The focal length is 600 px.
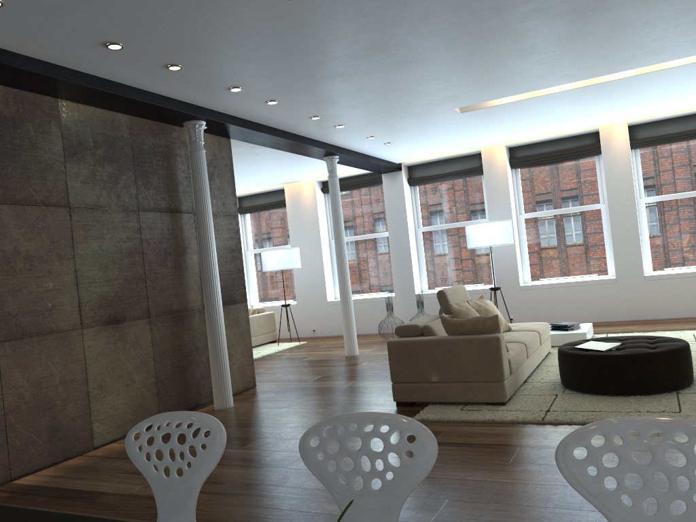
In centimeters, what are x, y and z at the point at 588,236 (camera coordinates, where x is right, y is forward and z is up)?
(388, 973, 39)

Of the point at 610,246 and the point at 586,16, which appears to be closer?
the point at 586,16

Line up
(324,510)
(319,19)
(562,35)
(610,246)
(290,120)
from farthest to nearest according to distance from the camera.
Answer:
1. (610,246)
2. (290,120)
3. (562,35)
4. (319,19)
5. (324,510)

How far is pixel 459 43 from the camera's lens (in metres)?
4.95

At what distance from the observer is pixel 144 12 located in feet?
12.4

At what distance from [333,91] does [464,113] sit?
7.09 feet

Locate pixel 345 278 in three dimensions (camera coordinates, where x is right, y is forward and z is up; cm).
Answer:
(-3, 867, -25)

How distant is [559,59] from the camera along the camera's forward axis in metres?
5.65

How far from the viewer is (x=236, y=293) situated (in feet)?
22.4

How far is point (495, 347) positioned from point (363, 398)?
1.52 m

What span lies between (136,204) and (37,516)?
175 inches

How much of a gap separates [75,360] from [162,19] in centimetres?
275

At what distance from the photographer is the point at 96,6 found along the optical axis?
3.64m

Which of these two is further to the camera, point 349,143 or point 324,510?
point 349,143

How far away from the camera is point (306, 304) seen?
11732 millimetres

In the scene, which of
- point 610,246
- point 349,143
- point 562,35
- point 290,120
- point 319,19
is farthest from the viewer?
point 610,246

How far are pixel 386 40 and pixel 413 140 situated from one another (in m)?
4.04

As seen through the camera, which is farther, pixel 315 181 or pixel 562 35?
pixel 315 181

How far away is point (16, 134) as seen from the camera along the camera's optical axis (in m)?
4.60

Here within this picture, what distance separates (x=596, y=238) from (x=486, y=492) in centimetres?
741

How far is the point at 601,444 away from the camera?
12.4 ft

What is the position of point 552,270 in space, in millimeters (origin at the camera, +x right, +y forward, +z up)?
(3395, 9984, -163)

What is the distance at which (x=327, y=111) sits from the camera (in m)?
6.62
